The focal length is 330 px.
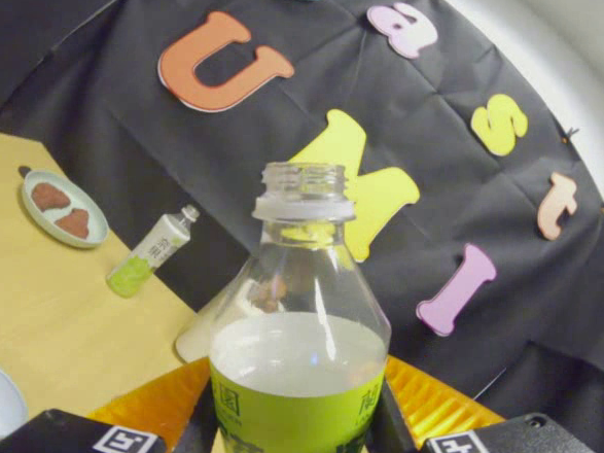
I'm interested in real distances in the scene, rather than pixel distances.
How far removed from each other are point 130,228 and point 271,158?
0.403 meters

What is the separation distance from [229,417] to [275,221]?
82 millimetres

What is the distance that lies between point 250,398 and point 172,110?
0.821m

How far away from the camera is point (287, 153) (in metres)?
0.808

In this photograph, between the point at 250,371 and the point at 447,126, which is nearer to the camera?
the point at 250,371

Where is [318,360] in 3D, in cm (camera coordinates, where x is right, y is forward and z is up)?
(0.5, 9.2, -4.6)

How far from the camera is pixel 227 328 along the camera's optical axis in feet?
0.337

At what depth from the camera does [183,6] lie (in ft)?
2.327

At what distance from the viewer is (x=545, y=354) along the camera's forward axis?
81.1 centimetres

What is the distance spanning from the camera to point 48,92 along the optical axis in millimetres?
652

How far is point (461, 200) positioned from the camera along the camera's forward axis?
91.7 cm

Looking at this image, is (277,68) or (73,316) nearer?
(73,316)

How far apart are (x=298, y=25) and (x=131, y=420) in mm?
1036

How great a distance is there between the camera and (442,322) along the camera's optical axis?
2.924 feet

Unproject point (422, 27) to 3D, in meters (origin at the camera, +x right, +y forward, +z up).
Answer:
(0.406, 0.864, 0.767)

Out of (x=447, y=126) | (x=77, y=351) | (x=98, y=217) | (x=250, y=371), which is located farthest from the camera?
(x=447, y=126)

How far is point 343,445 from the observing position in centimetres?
9.4

